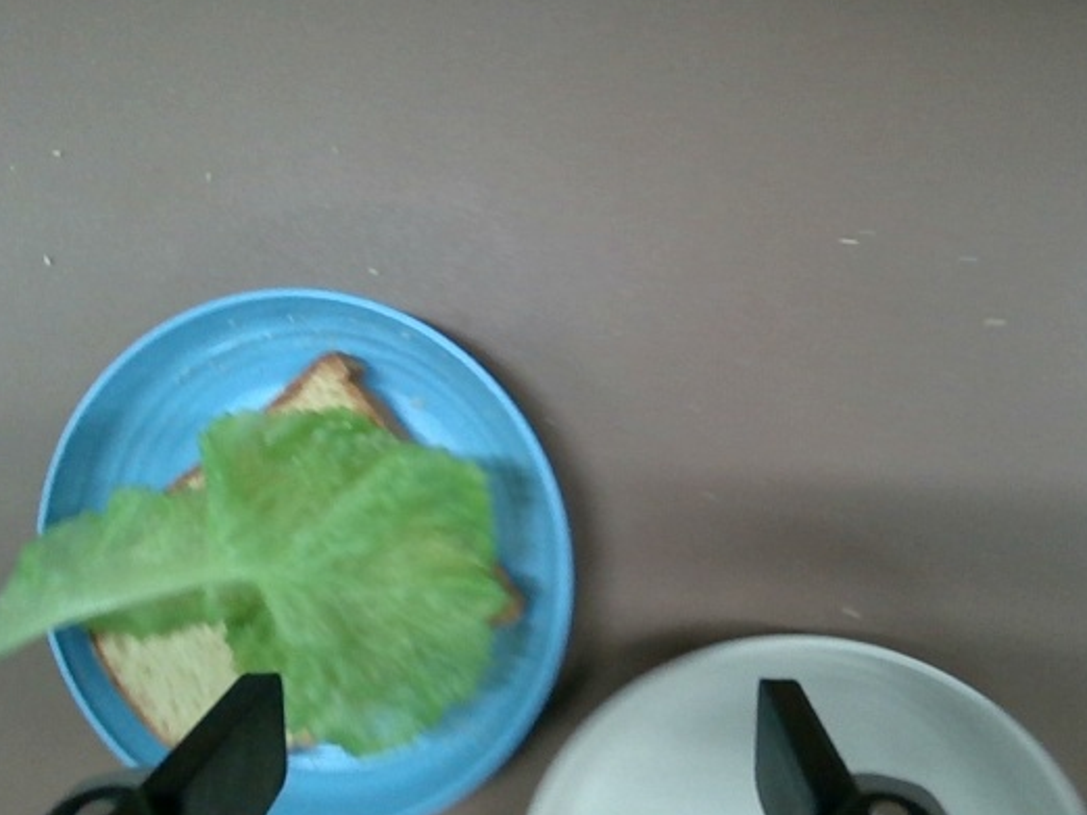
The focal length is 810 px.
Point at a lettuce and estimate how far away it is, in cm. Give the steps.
Location: (332, 540)
Endpoints: (79, 514), (492, 617)
Apparent size = √((492 − 79)² + (617 − 514)²) = 426 px
True size ≈ 14.6 cm
Distance = focal length × true size / apparent size = 810 × 14.6 / 426 = 27.8 cm
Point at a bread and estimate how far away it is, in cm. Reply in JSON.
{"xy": [170, 676], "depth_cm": 29.8}
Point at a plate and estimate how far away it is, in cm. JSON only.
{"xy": [222, 359], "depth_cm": 30.4}
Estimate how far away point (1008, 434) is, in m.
0.287
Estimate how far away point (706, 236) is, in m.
0.296
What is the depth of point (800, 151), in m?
0.291
